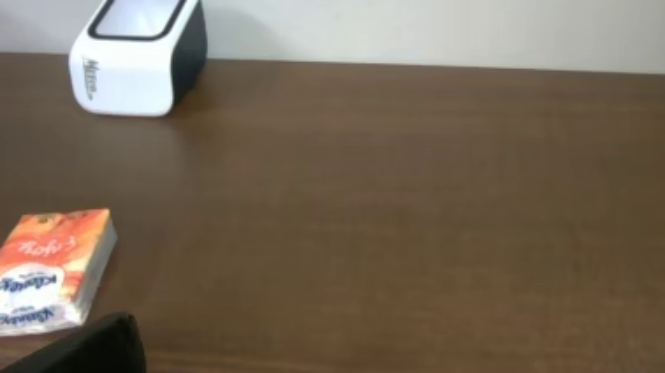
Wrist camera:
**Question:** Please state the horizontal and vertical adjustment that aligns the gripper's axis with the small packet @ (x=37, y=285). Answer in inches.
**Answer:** left: 7.7 inches, down: 4.7 inches

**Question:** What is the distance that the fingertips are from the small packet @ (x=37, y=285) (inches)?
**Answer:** 10.9 inches

